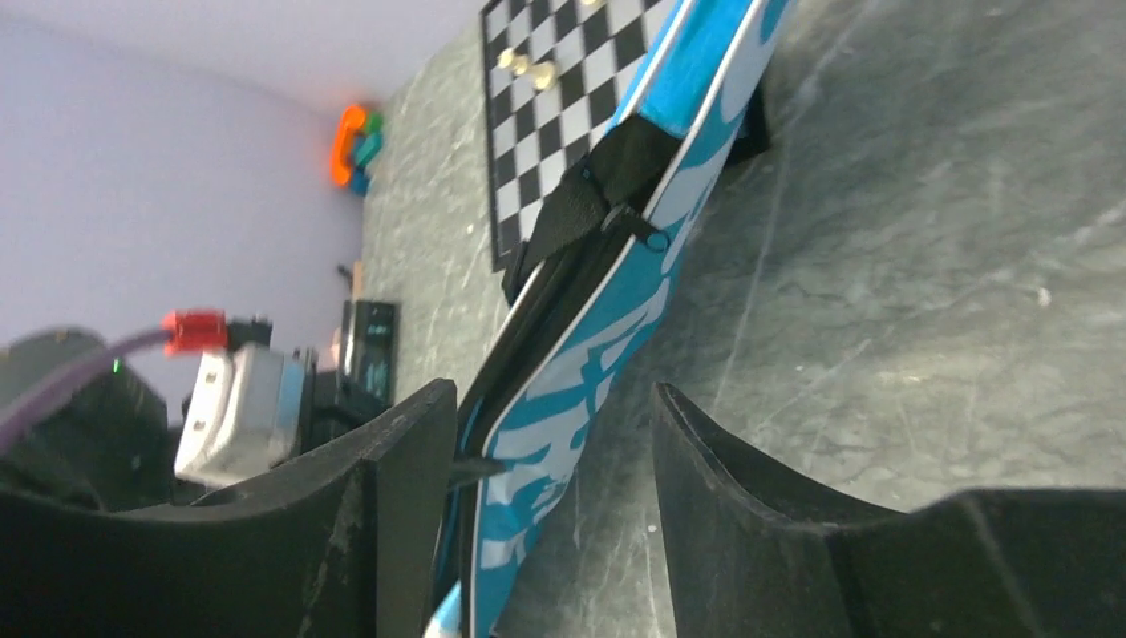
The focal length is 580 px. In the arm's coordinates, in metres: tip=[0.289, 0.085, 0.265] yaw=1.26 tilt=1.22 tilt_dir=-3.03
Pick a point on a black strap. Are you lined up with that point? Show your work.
Black strap: at (623, 192)
Where the gripper would land if lowered vertically: (913, 398)
Offset right in the picture: about -0.033 m
Offset up in the picture: about 0.079 m
Picture right, in the arm's axes = (cos(yaw), sin(yaw)) = (cos(1.26), sin(1.26)) = (0.306, 0.952)
Picture up, in the arm's axes = (-sin(yaw), cos(yaw)) = (-0.952, 0.306)
Move = offset right * picture right + offset up * picture up = -0.033 * (0.306, 0.952) + 0.079 * (-0.952, 0.306) = (-0.085, -0.007) m
Target = tip + move = (0.289, 0.085) + (-0.085, -0.007) = (0.204, 0.078) m
Length of the move = sqrt((-0.085)^2 + (-0.007)^2) = 0.085 m
Lined up (within 0.02 m)? 0.085 >= 0.02, so no
